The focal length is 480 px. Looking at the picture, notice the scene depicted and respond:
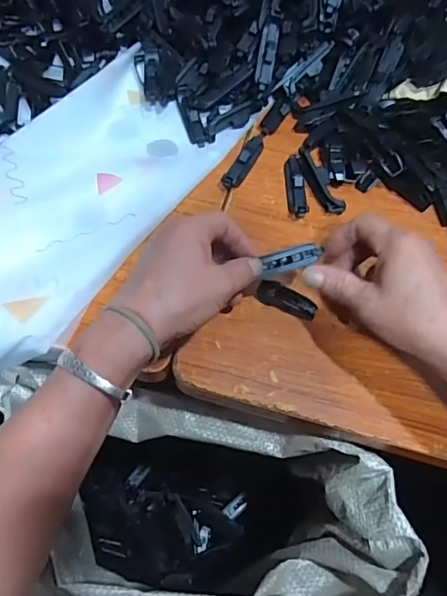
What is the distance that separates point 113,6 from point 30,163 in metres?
0.23

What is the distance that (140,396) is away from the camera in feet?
1.55

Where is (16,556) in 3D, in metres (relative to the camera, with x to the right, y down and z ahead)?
(-0.113, 0.141, 0.258)

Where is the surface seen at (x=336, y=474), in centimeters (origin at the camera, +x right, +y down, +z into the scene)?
(10.0, 15.7, 42.3)

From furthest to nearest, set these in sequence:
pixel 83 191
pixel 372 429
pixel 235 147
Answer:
pixel 235 147
pixel 83 191
pixel 372 429

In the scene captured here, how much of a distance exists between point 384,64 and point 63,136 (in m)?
0.33

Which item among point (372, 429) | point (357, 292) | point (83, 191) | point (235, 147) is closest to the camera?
point (357, 292)

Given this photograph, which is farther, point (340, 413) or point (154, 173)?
point (154, 173)

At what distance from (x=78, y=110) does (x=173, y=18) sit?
0.16 metres

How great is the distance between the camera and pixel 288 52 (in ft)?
1.54

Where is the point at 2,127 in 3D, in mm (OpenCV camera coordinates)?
(-217, -168, 466)

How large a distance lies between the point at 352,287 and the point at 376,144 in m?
0.20

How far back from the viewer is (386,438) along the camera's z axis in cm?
37.1

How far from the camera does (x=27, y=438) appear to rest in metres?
0.27

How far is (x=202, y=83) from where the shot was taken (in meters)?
0.49

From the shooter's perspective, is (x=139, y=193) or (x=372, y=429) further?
(x=139, y=193)

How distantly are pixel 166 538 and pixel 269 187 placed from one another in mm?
476

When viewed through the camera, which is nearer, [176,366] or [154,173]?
[176,366]

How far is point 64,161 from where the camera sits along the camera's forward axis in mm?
443

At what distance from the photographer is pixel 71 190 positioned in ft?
1.42

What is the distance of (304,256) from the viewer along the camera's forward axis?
0.39 metres

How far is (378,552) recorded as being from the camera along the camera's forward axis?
386 millimetres

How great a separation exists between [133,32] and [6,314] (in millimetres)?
349
